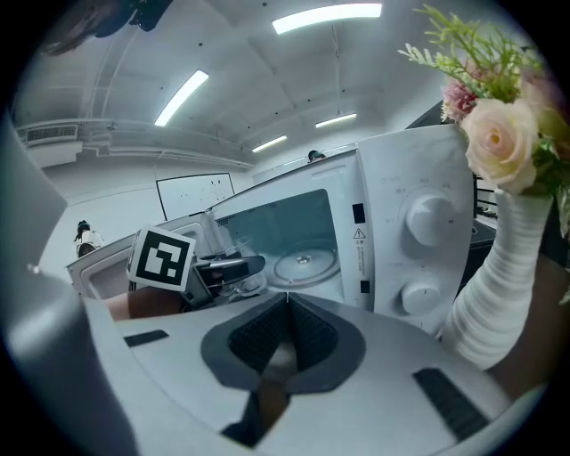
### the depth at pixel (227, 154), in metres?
Estimated at 4.0 m.

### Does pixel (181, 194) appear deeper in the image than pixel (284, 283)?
yes

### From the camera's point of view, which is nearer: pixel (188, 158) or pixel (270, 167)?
Pixel (188, 158) is in front.

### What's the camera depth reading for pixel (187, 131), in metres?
Pixel (187, 131) sits about 2.4 m away.

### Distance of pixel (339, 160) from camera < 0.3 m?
yes

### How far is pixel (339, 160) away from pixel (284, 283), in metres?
Roughly 0.3 m.

